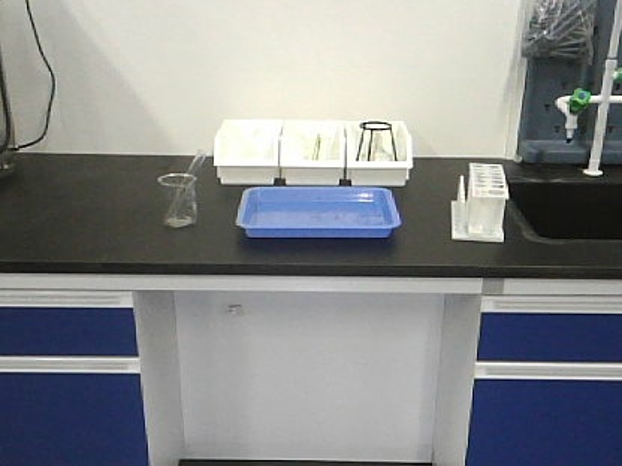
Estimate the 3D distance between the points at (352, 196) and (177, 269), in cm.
47.7
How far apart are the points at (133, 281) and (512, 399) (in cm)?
78.5
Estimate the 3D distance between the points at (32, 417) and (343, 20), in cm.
121.0
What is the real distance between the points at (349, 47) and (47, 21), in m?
0.784
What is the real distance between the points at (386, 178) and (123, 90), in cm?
76.7
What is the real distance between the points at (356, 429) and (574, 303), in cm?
73.4
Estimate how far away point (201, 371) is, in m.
1.874
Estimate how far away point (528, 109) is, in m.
1.931
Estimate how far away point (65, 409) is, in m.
1.550
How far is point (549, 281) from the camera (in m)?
1.382
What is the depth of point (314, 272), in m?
1.378
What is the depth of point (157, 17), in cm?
189.7
